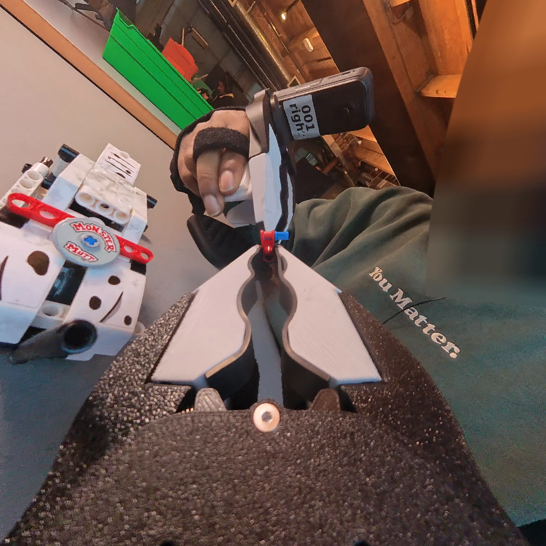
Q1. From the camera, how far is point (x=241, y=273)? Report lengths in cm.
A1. 10.8 centimetres

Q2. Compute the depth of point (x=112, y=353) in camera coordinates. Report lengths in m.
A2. 0.103 metres

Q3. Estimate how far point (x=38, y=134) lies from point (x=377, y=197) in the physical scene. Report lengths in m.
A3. 0.444 metres

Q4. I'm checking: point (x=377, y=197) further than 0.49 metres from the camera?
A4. no

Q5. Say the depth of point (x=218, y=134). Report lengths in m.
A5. 0.170 metres

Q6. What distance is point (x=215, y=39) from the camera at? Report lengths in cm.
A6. 475.1 centimetres

